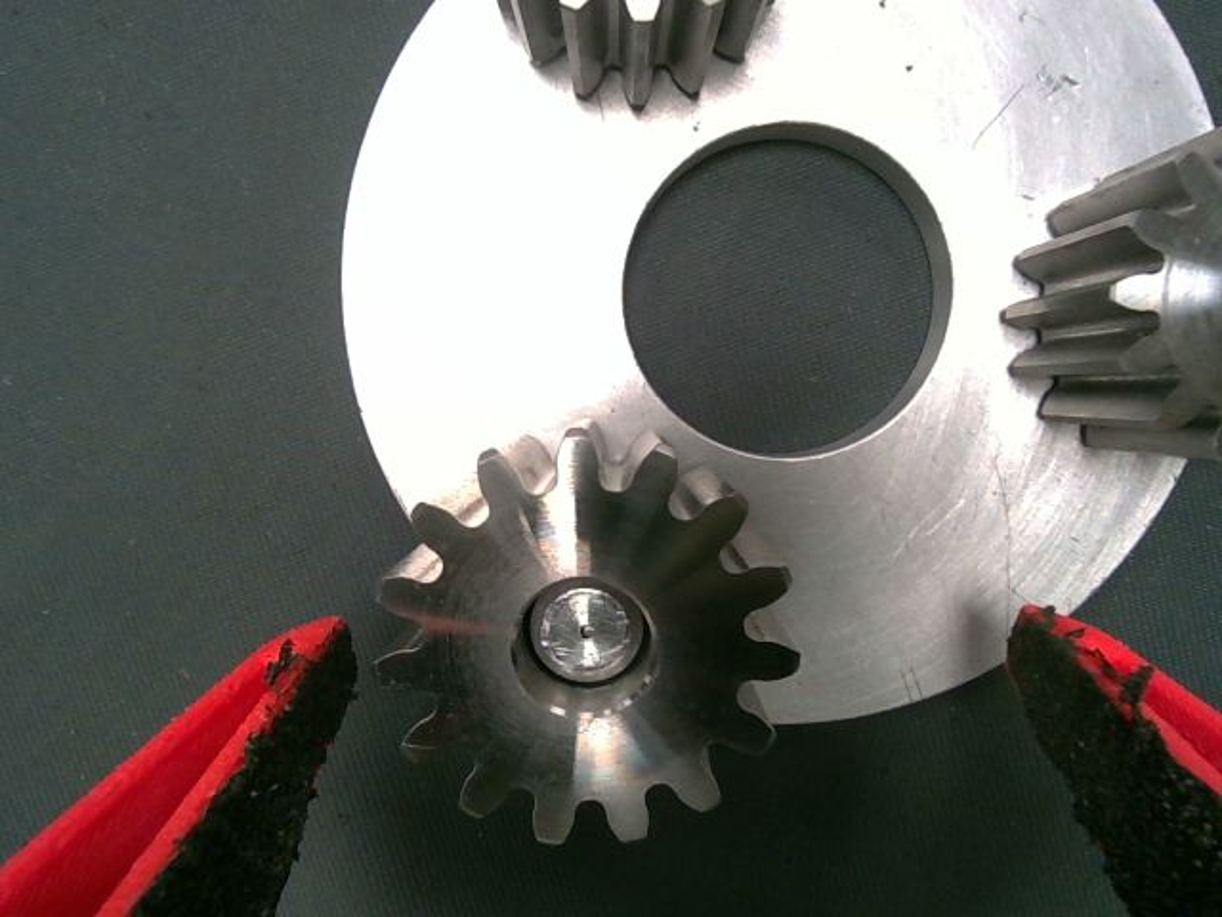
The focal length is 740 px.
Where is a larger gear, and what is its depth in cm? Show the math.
Position in the image: (581, 660)
Endpoints: (580, 431), (589, 799)
Span in the image = sqrt((589 - 580)^2 + (799 - 431)^2) = 368 px
True span ≈ 4.5 cm
Distance = focal length * true span / span in the image = 740 * 4.5 / 368 = 9.0 cm
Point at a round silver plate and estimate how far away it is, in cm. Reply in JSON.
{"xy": [480, 287], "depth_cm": 11.3}
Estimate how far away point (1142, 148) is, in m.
0.112
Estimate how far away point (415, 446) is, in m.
0.115
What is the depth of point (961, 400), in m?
0.116
